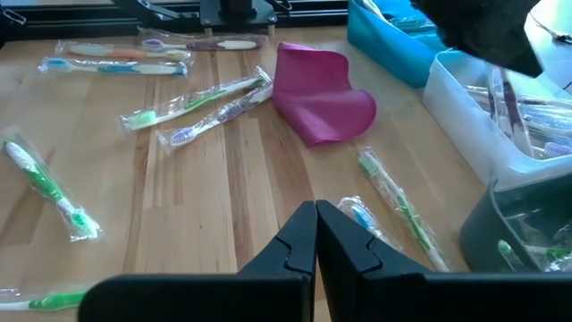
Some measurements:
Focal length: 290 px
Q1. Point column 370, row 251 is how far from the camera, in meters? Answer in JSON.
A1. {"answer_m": 0.067}

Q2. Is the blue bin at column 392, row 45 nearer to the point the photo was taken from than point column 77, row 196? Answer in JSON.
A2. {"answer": false}

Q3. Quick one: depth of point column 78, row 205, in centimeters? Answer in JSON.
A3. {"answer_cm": 28.3}

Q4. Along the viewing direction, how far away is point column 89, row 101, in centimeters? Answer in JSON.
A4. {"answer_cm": 37.3}

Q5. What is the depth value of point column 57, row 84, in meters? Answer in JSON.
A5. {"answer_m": 0.389}

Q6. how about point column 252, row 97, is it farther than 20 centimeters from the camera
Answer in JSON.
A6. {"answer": true}

